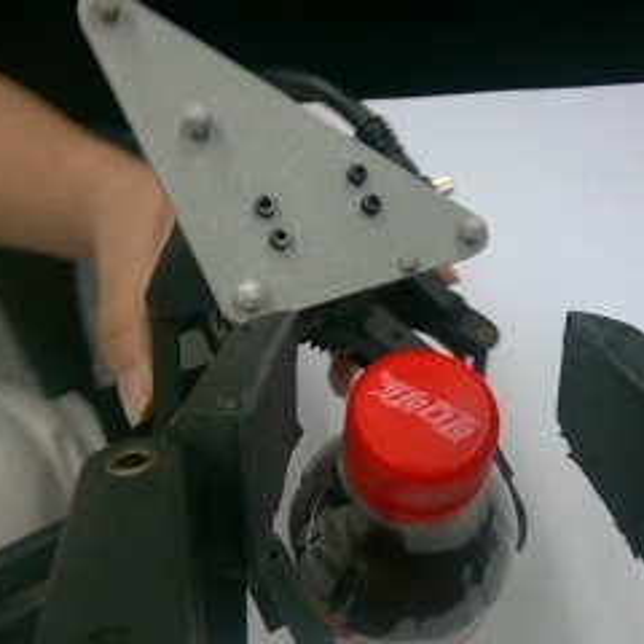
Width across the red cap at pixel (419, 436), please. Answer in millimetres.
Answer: 29 millimetres
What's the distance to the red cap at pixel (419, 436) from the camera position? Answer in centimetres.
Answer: 11.3 centimetres
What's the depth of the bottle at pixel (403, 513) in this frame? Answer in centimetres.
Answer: 11.8 centimetres
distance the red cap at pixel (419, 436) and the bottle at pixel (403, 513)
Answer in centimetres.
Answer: 1.8 centimetres
